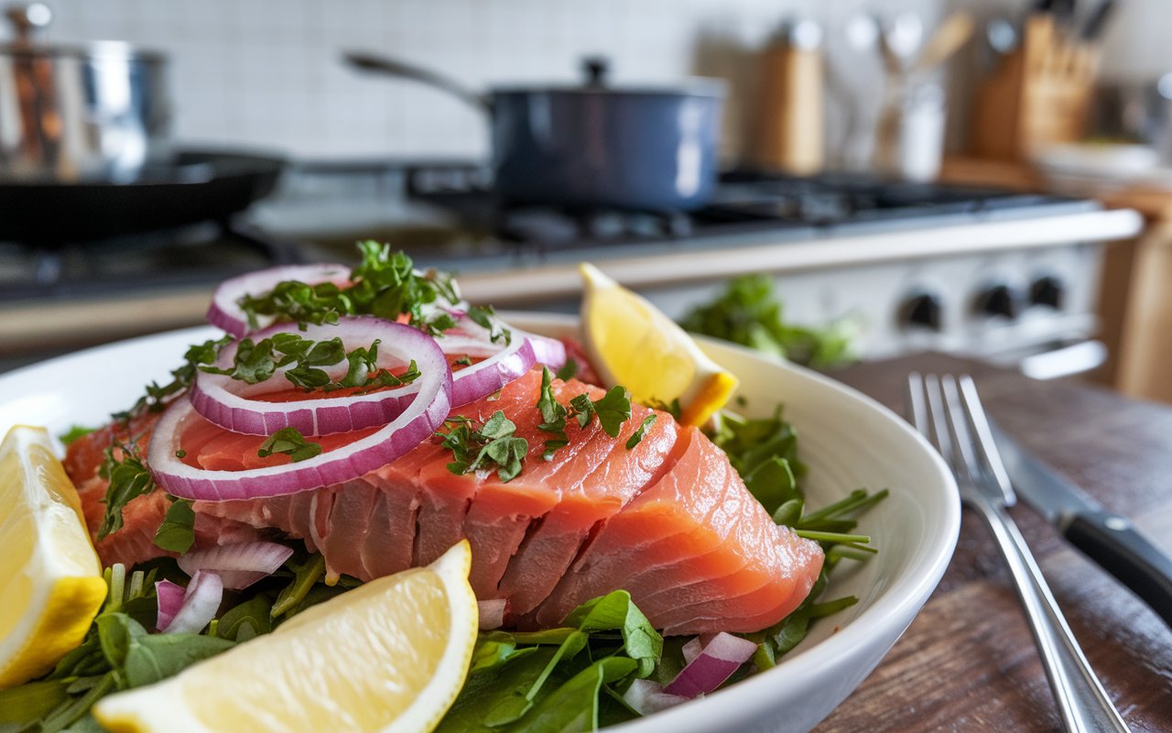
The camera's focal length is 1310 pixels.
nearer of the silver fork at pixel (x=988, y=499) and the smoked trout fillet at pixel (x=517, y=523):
the smoked trout fillet
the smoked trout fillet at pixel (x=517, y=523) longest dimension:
16.1 centimetres
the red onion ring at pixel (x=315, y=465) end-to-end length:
6.4 centimetres
